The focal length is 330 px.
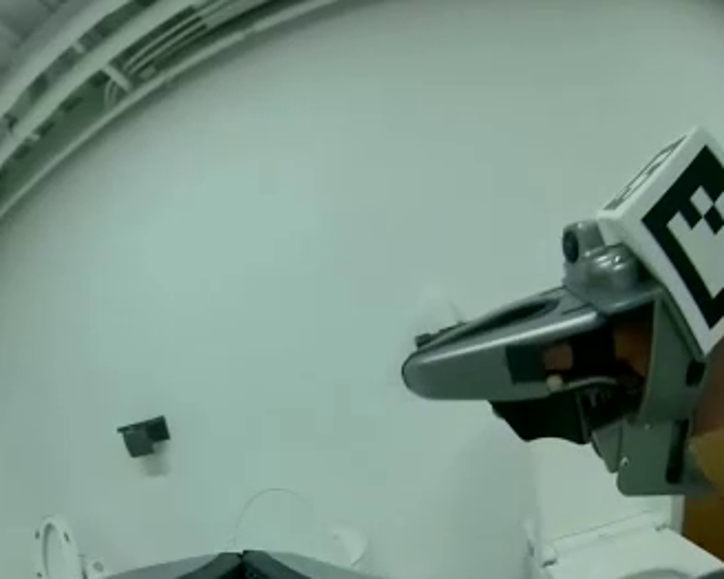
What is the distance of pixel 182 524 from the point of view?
1.005m

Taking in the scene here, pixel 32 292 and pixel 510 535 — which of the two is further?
pixel 32 292

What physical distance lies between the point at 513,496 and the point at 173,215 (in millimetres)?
1665

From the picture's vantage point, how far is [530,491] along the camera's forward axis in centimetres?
98.4

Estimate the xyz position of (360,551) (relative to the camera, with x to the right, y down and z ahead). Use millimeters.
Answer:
(44, 695, 749)

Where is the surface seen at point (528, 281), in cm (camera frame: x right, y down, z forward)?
(55.3, -4.1, 115.5)

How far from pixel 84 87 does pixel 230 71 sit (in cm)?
100.3

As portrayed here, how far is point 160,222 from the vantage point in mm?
1291

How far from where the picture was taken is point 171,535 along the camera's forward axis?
991 mm

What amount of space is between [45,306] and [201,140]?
3.953ft

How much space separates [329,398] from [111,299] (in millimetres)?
1086

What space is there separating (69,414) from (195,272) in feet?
3.322

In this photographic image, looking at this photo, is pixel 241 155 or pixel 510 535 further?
pixel 241 155

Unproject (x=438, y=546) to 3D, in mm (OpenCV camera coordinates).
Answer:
(322, 840, 964)

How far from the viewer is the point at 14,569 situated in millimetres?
711

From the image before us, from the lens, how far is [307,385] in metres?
1.113

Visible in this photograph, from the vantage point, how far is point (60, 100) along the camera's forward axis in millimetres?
1112

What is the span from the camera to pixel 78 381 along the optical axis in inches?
45.94

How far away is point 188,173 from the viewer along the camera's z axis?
1328mm

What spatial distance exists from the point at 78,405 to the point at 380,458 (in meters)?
1.431
